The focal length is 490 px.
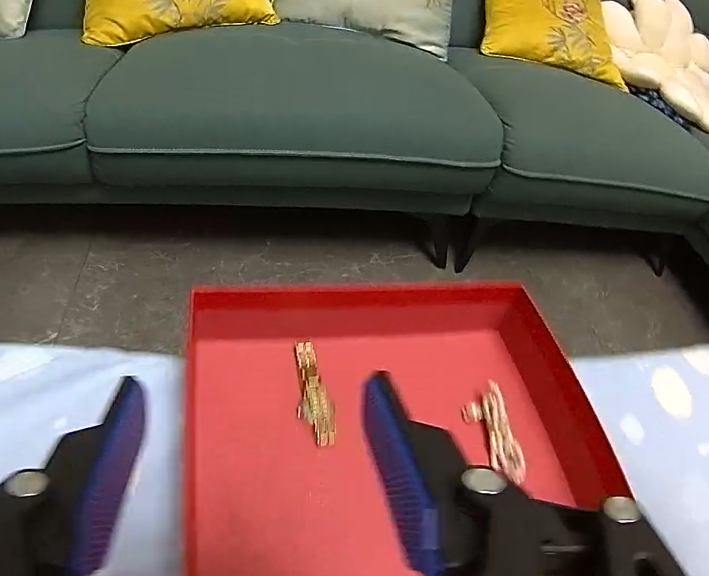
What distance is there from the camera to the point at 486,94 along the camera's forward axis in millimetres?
892

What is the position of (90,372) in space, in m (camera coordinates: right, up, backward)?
(-0.166, -0.057, -0.280)

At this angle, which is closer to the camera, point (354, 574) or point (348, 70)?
point (354, 574)

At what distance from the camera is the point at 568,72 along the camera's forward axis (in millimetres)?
1049

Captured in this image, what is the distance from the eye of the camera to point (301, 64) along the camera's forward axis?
0.803 metres

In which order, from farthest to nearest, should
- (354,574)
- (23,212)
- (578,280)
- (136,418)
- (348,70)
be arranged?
1. (578,280)
2. (23,212)
3. (348,70)
4. (354,574)
5. (136,418)

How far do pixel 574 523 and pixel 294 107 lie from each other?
734mm

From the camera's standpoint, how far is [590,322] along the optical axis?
3.399ft

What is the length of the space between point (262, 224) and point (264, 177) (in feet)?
1.082

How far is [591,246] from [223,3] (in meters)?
1.115

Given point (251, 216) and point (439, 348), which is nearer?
point (439, 348)

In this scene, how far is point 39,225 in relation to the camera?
3.077 feet

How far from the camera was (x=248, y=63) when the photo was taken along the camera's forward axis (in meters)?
0.777

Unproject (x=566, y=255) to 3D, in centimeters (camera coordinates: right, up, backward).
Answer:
(56.3, 7.7, -121.2)

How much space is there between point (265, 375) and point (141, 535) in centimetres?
13.1

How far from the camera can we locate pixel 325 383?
31.8cm

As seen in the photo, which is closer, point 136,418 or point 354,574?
point 136,418

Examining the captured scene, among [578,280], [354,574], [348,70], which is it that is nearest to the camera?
[354,574]

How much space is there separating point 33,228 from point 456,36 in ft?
3.638

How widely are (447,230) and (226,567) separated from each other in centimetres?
88.2

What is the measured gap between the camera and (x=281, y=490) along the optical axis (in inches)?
10.12

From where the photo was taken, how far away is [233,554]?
22.3cm

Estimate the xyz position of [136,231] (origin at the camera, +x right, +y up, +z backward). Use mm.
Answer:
(-466, 120, -984)
